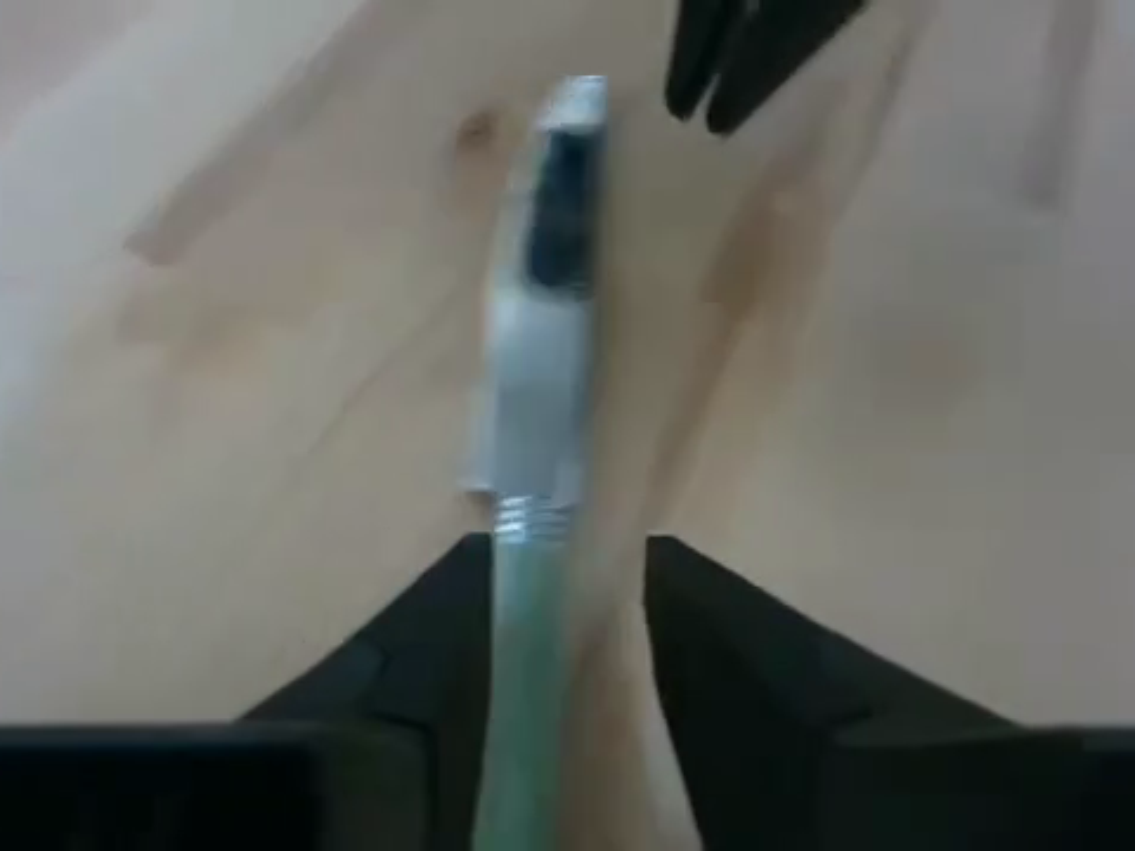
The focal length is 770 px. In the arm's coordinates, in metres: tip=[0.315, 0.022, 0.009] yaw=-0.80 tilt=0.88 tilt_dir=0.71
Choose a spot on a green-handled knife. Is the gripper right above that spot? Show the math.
Green-handled knife: pixel (533, 429)
Going straight down, the gripper lands at: (559, 595)
Gap right in the image ≈ -0.004 m
Gap up in the image ≈ 0.030 m
Image right, in the arm's axes = (cos(yaw), sin(yaw)) = (cos(-0.80), sin(-0.80)) = (0.697, -0.717)
Image up, in the arm's axes = (-sin(yaw), cos(yaw)) = (0.717, 0.697)
Move = gap right · image right + gap up · image up = -0.004 · (0.697, -0.717) + 0.030 · (0.717, 0.697) = (0.019, 0.024) m
Goal = tip + move = (0.315, 0.022) + (0.019, 0.024) = (0.334, 0.046) m
Length of the move = √(0.019² + 0.024²) = 0.031 m
Lined up (within 0.02 m)? 0.031 ≥ 0.02, so no
